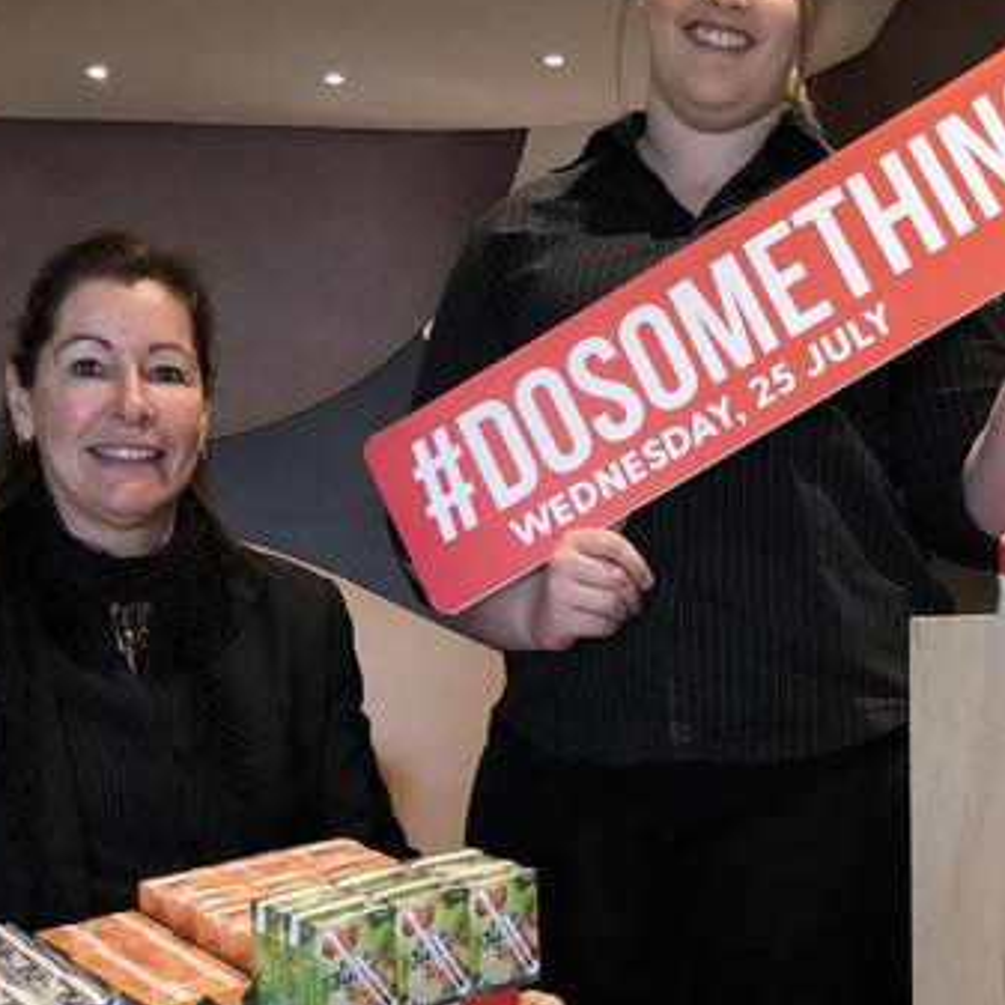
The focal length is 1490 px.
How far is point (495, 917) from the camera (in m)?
1.01
